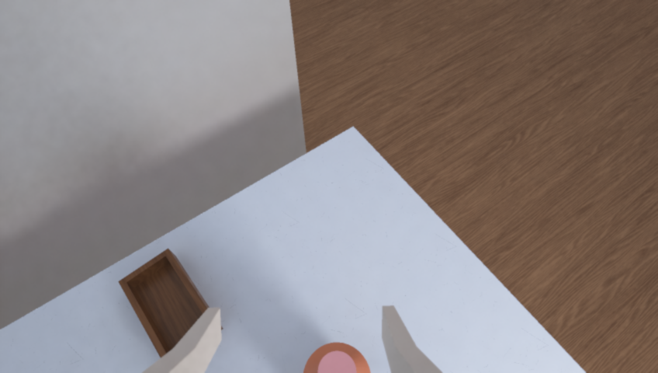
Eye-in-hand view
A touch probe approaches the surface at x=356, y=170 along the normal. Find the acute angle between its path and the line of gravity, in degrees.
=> 0
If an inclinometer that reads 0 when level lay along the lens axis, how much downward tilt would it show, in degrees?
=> 59
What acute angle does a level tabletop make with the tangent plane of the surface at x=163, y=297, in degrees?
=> 0
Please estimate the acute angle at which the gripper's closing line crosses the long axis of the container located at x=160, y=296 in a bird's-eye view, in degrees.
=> 51
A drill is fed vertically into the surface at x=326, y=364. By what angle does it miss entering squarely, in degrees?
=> 0
